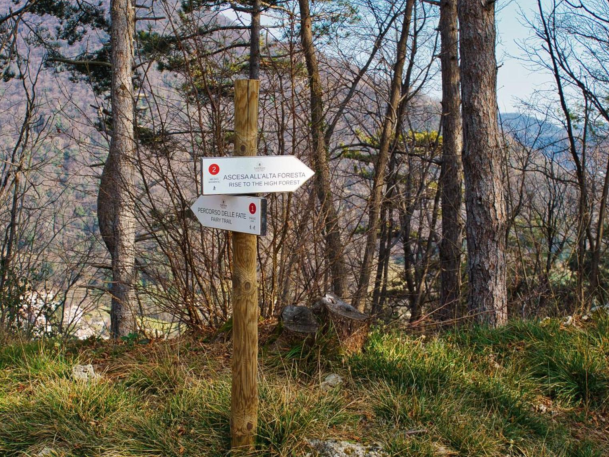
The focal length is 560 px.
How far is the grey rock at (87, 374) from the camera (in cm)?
463.7
